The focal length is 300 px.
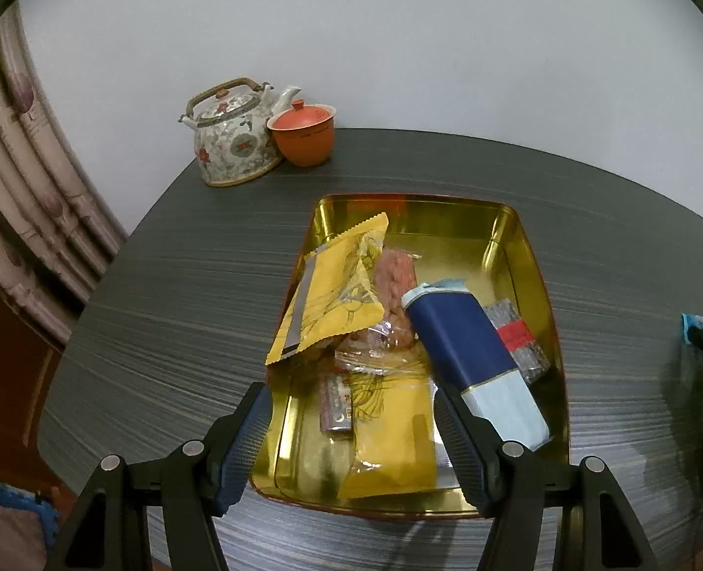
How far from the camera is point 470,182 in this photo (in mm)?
345

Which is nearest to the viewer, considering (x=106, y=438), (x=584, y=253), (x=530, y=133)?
(x=106, y=438)

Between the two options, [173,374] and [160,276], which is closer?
[173,374]

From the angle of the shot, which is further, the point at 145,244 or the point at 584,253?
the point at 145,244

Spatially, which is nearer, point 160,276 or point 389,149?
point 160,276

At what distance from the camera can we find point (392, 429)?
0.143 metres

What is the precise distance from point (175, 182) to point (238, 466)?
49.4cm

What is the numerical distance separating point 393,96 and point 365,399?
1.423 feet

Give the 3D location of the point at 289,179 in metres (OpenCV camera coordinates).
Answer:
(-0.080, -0.139, 0.377)

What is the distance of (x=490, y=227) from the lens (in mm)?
261

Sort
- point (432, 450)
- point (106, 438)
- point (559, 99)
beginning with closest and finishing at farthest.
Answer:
point (432, 450) → point (106, 438) → point (559, 99)

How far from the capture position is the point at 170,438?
7.27 inches

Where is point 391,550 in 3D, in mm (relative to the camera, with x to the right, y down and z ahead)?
(25, 162, 133)

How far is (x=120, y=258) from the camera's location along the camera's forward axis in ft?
1.072

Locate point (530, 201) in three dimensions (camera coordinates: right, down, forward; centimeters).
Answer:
(22.0, -10.7, 31.9)

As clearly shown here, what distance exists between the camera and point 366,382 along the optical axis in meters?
0.170

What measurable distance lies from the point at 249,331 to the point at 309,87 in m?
0.395

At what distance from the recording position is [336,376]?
0.612 feet

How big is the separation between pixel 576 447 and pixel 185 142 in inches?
29.68

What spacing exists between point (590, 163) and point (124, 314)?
0.719 m

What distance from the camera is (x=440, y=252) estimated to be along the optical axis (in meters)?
0.271

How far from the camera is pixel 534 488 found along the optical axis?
5.1 centimetres

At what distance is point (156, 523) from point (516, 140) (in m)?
0.646
